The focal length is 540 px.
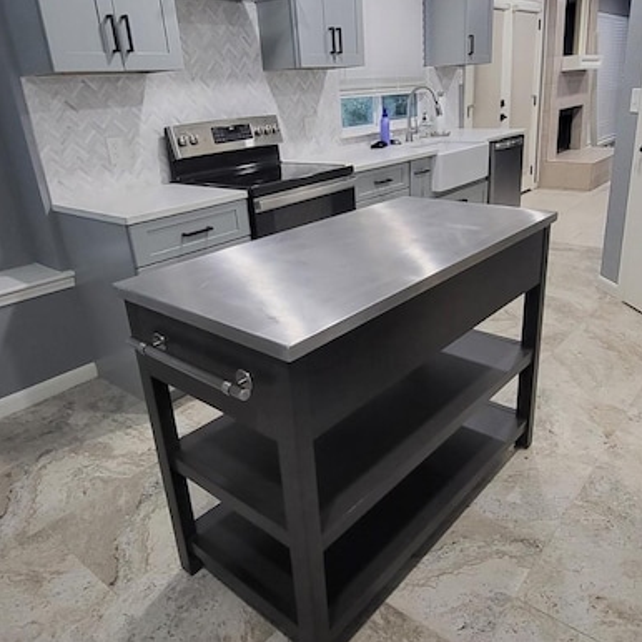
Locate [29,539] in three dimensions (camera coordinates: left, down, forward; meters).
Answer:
(0.96, 0.72, 1.90)

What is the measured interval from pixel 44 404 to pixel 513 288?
2236 mm

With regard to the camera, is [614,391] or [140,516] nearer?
[140,516]

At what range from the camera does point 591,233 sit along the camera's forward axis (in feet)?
15.3

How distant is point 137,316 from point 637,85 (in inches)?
118

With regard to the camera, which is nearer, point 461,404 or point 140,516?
point 461,404

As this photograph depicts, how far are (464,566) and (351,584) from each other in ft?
1.33

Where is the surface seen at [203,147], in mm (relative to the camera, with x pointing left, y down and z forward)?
(644, -975, 3059)

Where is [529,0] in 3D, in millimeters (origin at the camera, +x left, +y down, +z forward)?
(-2271, -3471, 5640)

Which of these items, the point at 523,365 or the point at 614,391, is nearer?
the point at 523,365

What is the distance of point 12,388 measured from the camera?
8.69 feet

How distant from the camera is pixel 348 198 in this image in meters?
3.08

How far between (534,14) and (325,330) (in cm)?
635

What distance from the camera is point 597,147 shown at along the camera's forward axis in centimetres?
776

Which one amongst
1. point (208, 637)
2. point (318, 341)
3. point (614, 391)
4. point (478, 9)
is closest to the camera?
point (318, 341)

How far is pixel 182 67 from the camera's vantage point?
256 centimetres

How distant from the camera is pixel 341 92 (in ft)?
13.2

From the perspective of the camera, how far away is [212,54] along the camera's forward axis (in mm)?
3061

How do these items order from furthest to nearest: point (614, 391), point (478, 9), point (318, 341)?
1. point (478, 9)
2. point (614, 391)
3. point (318, 341)

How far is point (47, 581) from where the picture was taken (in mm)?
1732

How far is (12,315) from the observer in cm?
258

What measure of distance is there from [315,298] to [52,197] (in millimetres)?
1985

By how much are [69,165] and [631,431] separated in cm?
277
